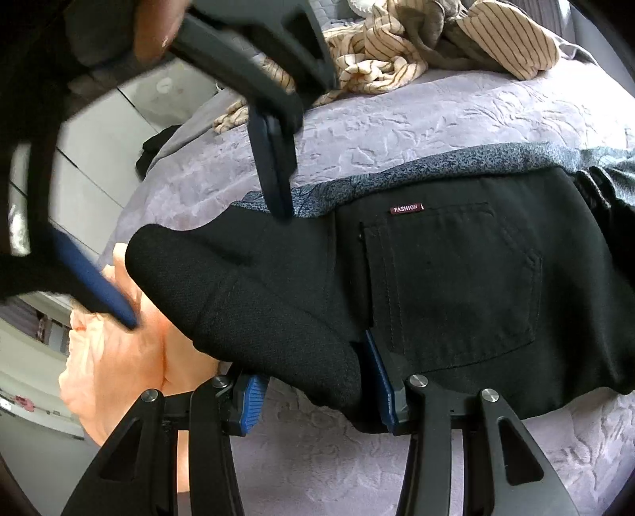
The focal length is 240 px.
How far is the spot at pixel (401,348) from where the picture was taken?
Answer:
116 mm
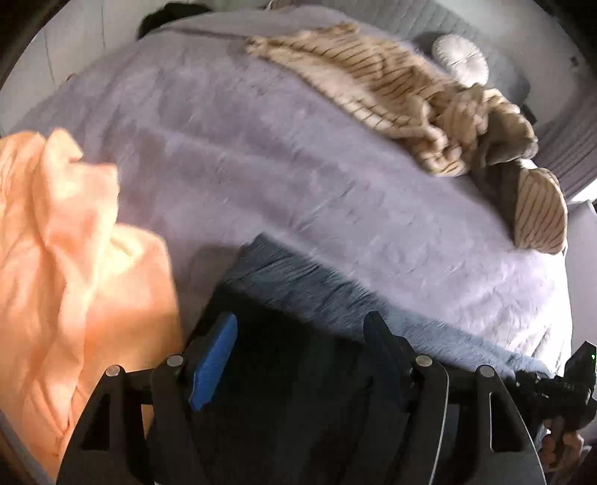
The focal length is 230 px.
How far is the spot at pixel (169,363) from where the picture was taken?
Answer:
73 mm
